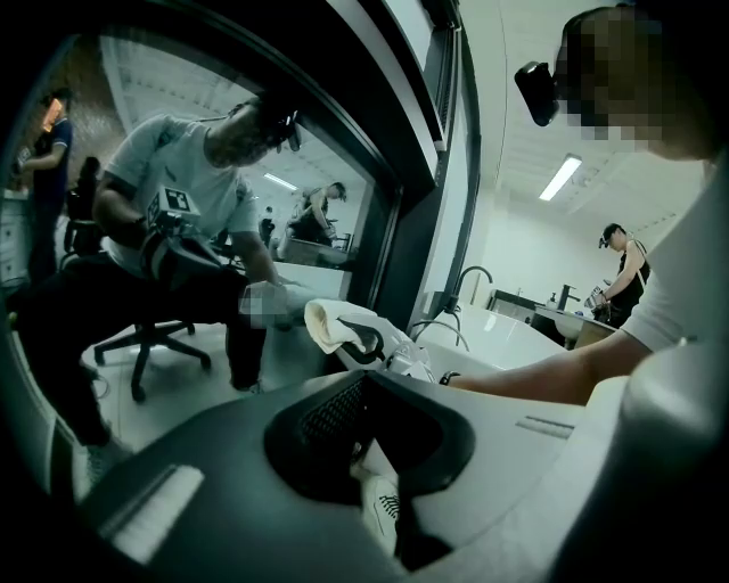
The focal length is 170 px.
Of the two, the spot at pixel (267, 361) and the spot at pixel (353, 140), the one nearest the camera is the spot at pixel (353, 140).
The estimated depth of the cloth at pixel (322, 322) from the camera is 22.9 centimetres.
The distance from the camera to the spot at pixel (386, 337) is 23.8 centimetres.
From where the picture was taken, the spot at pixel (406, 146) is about 24.1 centimetres away.
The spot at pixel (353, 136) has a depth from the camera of 24.0 centimetres.
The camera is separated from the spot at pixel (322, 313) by 22.6 centimetres.
